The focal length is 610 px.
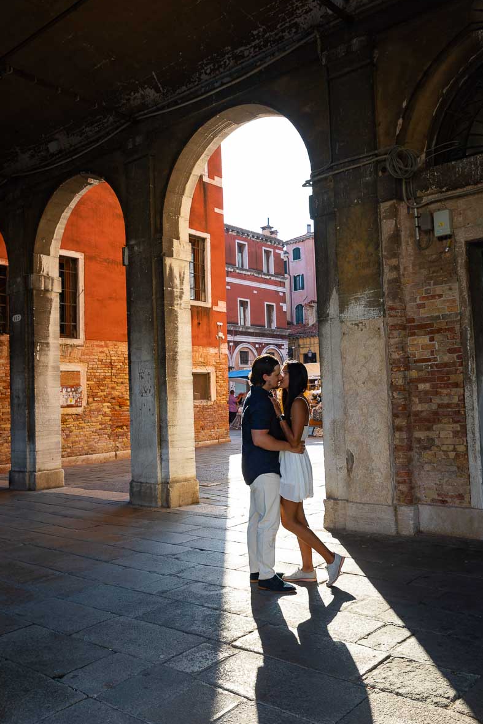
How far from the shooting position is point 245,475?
478 centimetres

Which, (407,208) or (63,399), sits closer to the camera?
(407,208)

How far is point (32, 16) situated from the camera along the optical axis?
675 centimetres

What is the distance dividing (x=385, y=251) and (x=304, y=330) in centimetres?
3885

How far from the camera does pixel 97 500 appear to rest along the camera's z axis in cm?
910

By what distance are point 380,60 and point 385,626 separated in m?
5.44

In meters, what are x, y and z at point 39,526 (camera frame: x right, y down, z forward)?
(-2.42, 1.97, 7.36)

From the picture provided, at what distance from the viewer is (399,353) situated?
20.3 ft

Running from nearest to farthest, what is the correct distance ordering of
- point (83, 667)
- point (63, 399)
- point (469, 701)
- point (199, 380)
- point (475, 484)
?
point (469, 701) → point (83, 667) → point (475, 484) → point (63, 399) → point (199, 380)

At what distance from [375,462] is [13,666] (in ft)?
12.9

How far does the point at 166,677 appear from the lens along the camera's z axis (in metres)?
3.19

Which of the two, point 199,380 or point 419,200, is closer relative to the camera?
point 419,200

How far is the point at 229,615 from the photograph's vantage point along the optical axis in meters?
4.11

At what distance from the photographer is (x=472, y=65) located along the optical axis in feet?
19.7

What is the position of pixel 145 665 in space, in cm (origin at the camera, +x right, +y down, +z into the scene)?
(-52, 165, 334)

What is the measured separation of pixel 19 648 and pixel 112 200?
13.9 m

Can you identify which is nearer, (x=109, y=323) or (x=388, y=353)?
(x=388, y=353)

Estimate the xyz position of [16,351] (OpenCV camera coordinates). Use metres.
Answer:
(-3.99, -0.19, 10.84)

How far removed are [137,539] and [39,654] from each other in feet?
9.44

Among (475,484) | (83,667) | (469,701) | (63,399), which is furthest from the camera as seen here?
(63,399)

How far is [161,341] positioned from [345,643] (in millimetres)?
5557

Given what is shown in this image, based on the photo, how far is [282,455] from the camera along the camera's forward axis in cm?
482

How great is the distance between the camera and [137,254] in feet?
28.7
